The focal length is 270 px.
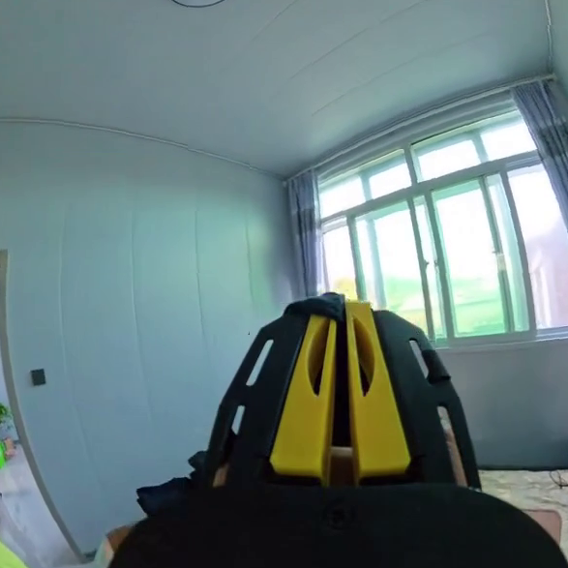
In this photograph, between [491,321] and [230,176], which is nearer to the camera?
[491,321]

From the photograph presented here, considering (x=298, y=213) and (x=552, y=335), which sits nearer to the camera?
(x=552, y=335)

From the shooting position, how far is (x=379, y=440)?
0.187 feet

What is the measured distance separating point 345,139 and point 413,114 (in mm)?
625

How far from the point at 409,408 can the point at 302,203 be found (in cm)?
270.0

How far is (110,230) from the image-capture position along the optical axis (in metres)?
1.689

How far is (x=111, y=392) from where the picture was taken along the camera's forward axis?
57.94 inches

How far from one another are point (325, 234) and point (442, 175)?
3.986 feet

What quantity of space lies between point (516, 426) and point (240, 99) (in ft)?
9.374

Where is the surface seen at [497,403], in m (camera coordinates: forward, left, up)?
(1.277, -1.364, -0.768)

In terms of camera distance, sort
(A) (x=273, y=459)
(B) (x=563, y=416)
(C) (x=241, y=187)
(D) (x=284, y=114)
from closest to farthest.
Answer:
(A) (x=273, y=459) → (B) (x=563, y=416) → (D) (x=284, y=114) → (C) (x=241, y=187)

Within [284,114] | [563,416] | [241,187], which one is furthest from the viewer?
[241,187]

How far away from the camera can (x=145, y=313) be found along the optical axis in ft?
5.699

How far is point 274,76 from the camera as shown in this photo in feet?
4.717

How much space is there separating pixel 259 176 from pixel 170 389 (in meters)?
2.030

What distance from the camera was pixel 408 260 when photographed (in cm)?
194.4

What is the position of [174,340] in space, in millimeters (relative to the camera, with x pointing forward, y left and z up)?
(1824, 772, -370)

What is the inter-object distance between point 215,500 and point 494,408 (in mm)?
1998

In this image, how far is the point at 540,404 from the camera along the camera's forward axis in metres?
1.057

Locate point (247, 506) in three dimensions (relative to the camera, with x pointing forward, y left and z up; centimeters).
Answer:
(4.4, 1.0, -4.4)

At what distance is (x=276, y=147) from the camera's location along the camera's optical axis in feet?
7.412

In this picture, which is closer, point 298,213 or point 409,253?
point 409,253

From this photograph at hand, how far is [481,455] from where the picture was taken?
128.8 centimetres
